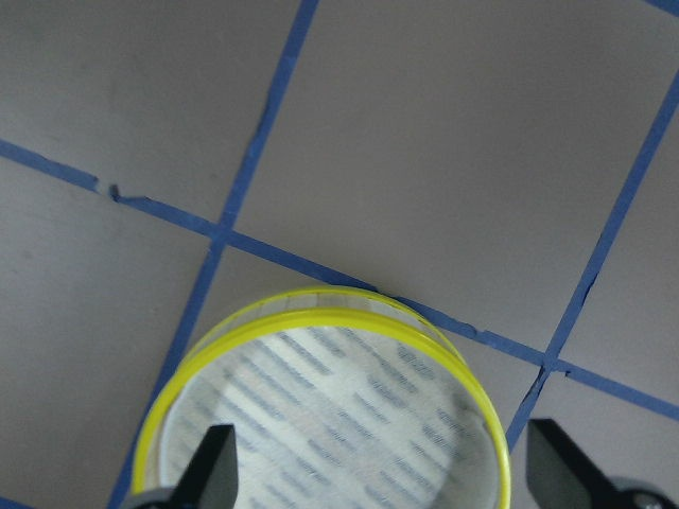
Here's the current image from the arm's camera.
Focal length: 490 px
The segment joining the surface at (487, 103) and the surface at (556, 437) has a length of 22.7 centimetres.
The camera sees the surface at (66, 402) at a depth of 32.9 centimetres.
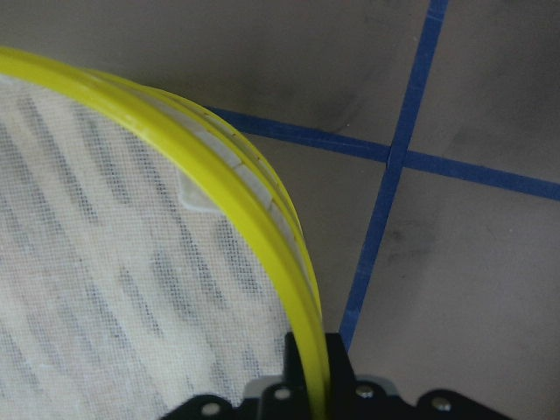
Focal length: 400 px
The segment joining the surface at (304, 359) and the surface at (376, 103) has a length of 15.7 centimetres.
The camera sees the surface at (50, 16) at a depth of 21.7 centimetres.
